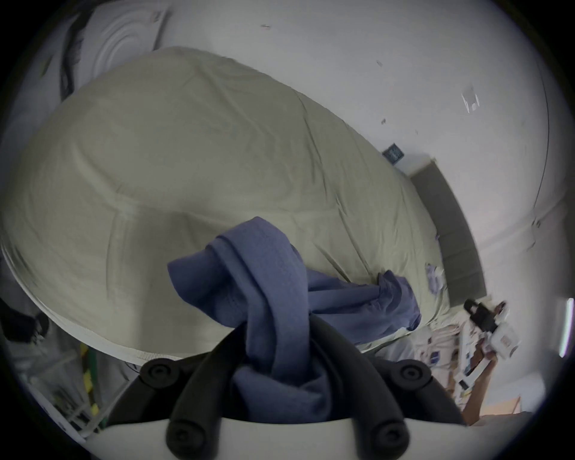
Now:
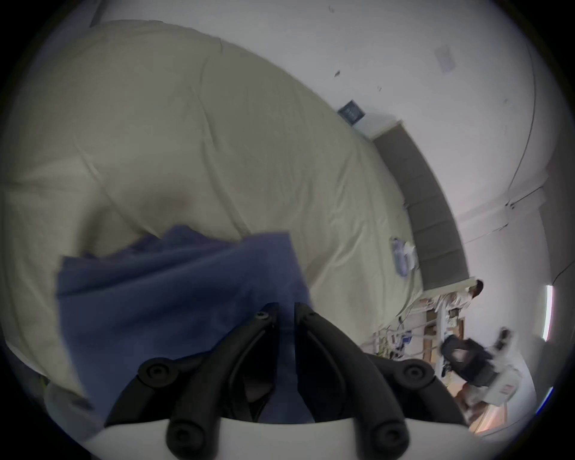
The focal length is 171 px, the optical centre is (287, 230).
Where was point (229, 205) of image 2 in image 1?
[360, 247]
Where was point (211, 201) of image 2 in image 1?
[354, 245]
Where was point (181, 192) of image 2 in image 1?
[345, 241]
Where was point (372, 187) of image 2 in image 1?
[413, 227]
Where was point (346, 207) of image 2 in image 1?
[399, 244]
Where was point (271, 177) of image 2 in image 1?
[369, 231]
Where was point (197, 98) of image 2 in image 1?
[329, 180]
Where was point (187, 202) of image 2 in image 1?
[348, 246]
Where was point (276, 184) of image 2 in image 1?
[372, 235]
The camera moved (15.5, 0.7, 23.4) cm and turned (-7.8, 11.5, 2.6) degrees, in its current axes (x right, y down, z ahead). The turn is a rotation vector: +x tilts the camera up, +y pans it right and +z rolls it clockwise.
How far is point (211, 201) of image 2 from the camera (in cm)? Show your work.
In image 1: (354, 245)
Lens distortion: too large to triangulate
Estimated depth ~ 16.2 cm
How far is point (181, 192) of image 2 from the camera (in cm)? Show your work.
In image 1: (345, 241)
Lens distortion: too large to triangulate
Estimated depth ~ 14.4 cm
